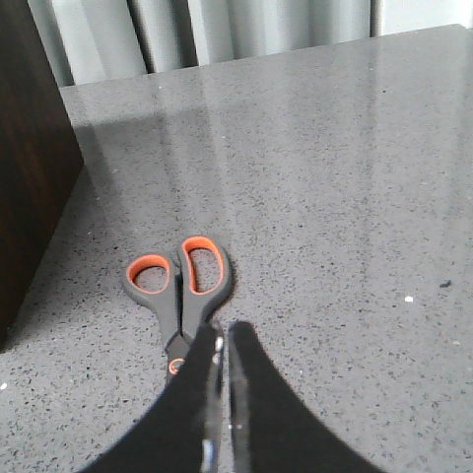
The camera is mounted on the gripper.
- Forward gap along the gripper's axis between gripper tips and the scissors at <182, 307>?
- Approx. 0.181 meters.
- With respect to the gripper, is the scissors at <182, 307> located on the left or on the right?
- Left.
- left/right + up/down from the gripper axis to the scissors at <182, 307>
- Left by 0.026 meters, down by 0.092 meters.
